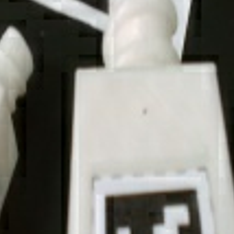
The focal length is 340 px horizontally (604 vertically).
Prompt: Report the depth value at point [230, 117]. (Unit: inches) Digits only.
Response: 9.0

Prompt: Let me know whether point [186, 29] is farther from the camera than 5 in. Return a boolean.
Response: True

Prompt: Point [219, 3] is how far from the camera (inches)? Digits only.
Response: 10.5

